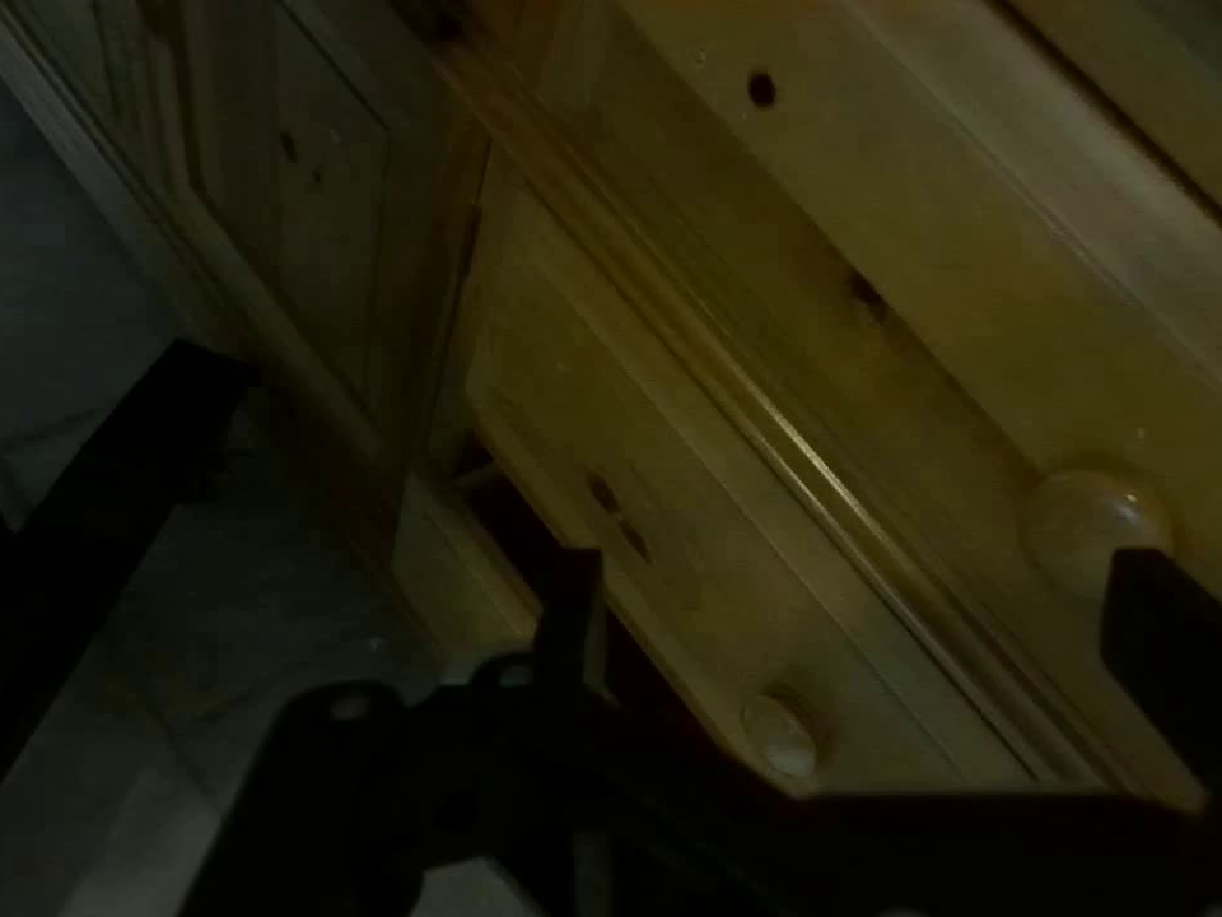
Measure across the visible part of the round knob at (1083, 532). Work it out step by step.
Real span ~ 4.2 cm
Edge pixels: (1037, 563), (1149, 490)
Apparent span = sqrt((1149 - 1037)**2 + (563 - 490)**2) = 134 px
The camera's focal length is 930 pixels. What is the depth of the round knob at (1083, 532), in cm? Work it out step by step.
Distance from the camera = focal length * real span / apparent span = 930 * 4.2 / 134 = 29.1 cm
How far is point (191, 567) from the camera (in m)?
0.841
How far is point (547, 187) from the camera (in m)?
0.400
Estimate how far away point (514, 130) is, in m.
0.401
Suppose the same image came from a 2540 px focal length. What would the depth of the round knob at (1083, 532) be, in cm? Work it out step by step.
Distance from the camera = focal length * real span / apparent span = 2540 * 4.2 / 134 = 79.6 cm
